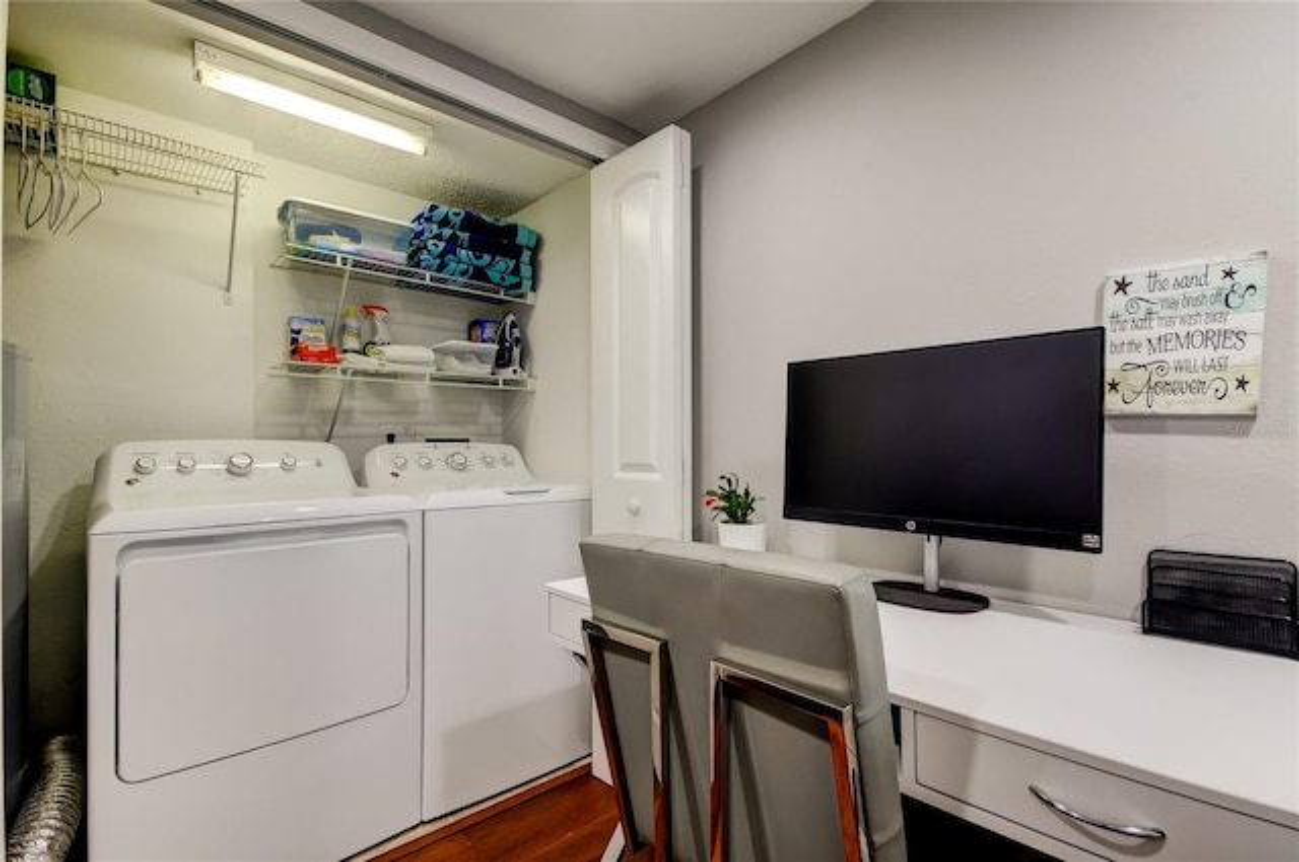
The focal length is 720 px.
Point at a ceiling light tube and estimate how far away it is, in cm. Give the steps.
Position in the image: (299, 100)
Edge pixels: (195, 61), (427, 149)
Apparent size = √((427 − 195)² + (149 − 61)²) = 248 px
True size ≈ 57.0 cm
Distance from the camera = focal length × true size / apparent size = 720 × 57.0 / 248 = 165.5 cm
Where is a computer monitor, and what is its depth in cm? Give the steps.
Position in the image: (954, 449)
Edge pixels: (788, 457), (1101, 441)
Apparent size = √((1101 − 788)² + (457 − 441)²) = 313 px
True size ≈ 56.4 cm
Distance from the camera = focal length × true size / apparent size = 720 × 56.4 / 313 = 129.7 cm
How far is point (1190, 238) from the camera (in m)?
1.19
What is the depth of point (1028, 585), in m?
1.34
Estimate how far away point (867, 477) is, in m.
1.41
